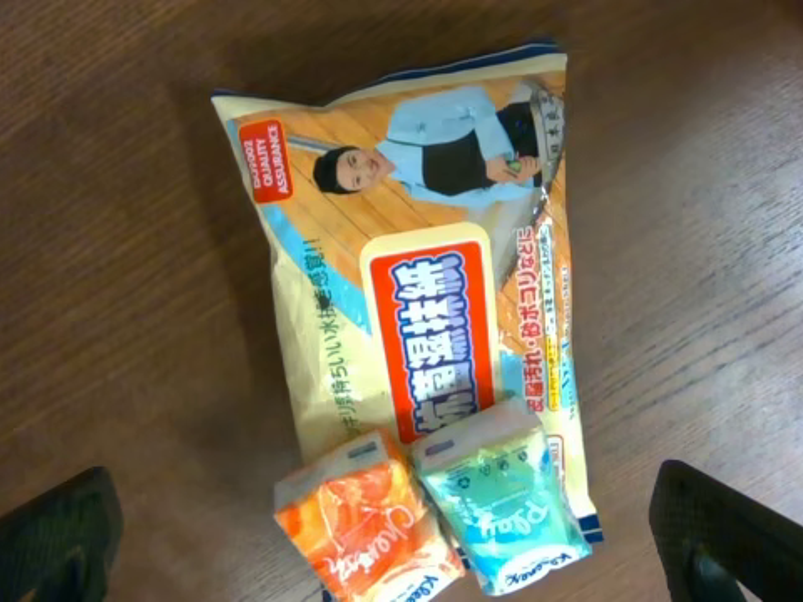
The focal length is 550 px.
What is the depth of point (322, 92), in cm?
22.3
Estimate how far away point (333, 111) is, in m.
0.19
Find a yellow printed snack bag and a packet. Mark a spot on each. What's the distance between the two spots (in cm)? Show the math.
Yellow printed snack bag: at (405, 183), depth: about 19.8 cm
Packet: at (357, 519), depth: about 21.3 cm
Offset across the image: about 13.0 cm
Depth offset = 21.3 - 19.8 = 1.5 cm
Total distance = sqrt(offset across the image^2 + depth offset^2) = sqrt(13.0^2 + 1.5^2) = 13.1 cm
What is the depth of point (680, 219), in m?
0.25
